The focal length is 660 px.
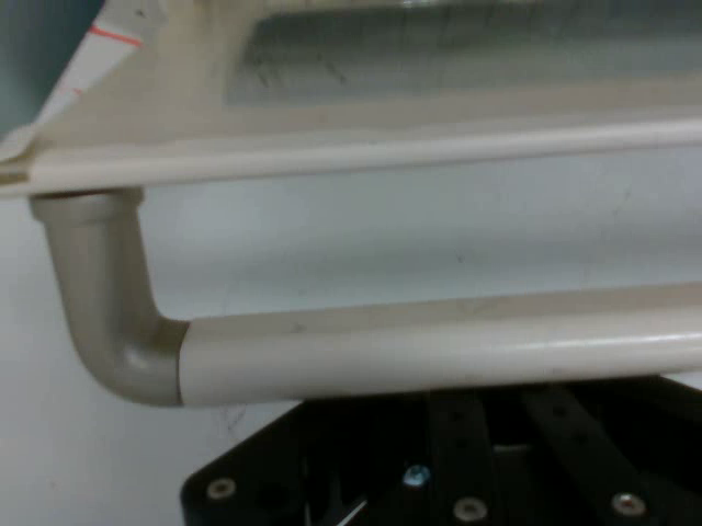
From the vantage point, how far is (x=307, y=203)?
329 millimetres

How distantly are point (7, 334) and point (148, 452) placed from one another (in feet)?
0.29

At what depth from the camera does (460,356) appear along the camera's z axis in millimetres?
125

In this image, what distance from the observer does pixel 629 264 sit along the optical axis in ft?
1.02

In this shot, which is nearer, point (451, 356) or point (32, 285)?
point (451, 356)

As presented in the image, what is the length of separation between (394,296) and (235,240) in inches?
3.24

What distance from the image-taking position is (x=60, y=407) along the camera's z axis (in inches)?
11.44

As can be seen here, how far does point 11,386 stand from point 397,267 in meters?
0.18

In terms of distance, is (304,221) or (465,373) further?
(304,221)

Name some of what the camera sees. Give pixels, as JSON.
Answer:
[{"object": "handle bar", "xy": [439, 351]}]

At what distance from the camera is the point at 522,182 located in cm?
32.8

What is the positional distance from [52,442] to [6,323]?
6.2 centimetres

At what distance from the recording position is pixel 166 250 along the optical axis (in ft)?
1.06

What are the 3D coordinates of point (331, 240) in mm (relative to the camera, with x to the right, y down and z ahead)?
(-10, -11, 320)

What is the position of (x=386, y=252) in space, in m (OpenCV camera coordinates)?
(0.017, -0.005, 0.317)

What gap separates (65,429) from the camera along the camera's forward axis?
28.7 cm

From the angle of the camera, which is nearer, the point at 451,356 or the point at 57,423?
the point at 451,356

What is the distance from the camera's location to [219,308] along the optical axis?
311mm
